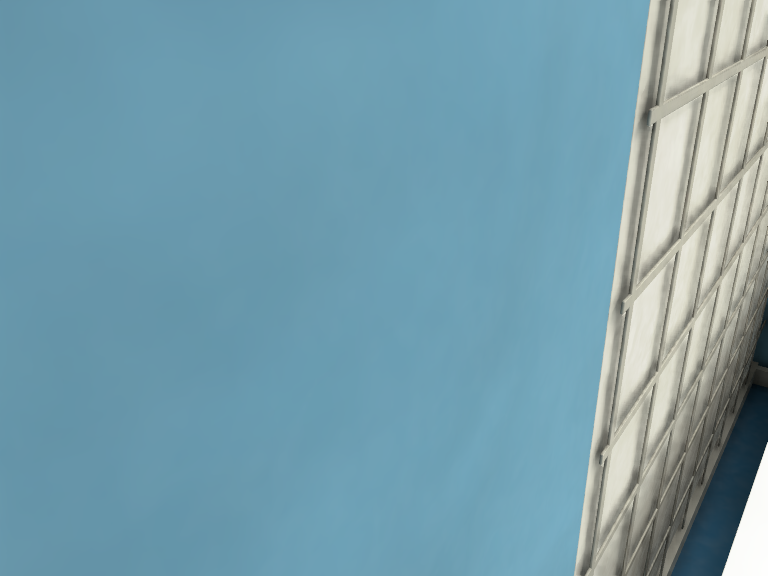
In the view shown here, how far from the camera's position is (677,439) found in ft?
4.533

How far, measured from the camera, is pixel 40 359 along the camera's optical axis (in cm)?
21.2

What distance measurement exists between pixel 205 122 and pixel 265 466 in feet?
0.514

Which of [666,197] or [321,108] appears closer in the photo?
[321,108]

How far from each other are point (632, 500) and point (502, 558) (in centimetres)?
50.2

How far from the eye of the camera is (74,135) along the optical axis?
0.205m

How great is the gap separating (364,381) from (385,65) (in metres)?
0.160

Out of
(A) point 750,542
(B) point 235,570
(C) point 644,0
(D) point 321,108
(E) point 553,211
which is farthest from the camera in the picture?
(A) point 750,542

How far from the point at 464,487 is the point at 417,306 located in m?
0.189

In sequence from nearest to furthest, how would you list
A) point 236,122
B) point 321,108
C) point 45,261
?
point 45,261
point 236,122
point 321,108

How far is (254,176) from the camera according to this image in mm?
268

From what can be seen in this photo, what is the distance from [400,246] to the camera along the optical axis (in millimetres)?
367

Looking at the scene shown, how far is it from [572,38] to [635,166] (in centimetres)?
24.1

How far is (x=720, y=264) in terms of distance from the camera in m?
1.309

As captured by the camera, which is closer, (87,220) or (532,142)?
(87,220)

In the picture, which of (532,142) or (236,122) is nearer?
(236,122)

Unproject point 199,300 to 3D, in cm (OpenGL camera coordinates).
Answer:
(-6.9, -0.5, -26.0)

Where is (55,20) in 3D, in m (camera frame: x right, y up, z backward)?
(-0.091, 0.074, -0.192)

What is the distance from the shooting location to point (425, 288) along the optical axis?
399 millimetres

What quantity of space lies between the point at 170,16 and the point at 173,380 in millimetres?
127

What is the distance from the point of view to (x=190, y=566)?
0.951 feet

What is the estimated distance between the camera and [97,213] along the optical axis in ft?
0.711

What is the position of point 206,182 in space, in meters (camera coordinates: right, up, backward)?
(-0.064, 0.038, -0.249)
